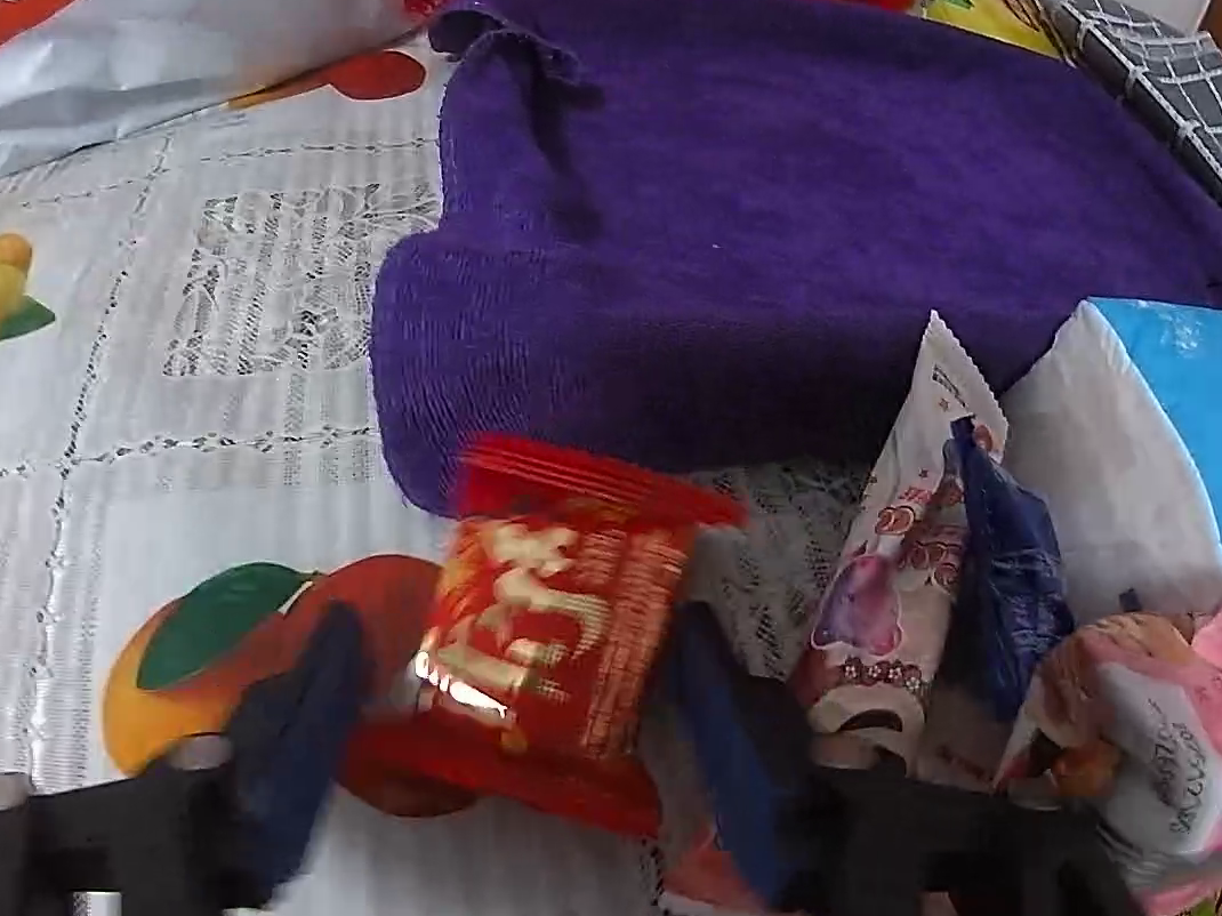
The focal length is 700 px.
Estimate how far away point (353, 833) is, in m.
0.107
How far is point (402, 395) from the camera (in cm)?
13.0
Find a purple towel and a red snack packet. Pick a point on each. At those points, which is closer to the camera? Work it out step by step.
Purple towel: pixel (716, 203), depth ≈ 19.9 cm
Red snack packet: pixel (532, 663), depth ≈ 10.6 cm
Compare the depths: 10.6 < 19.9
Closer: red snack packet
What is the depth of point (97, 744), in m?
0.112
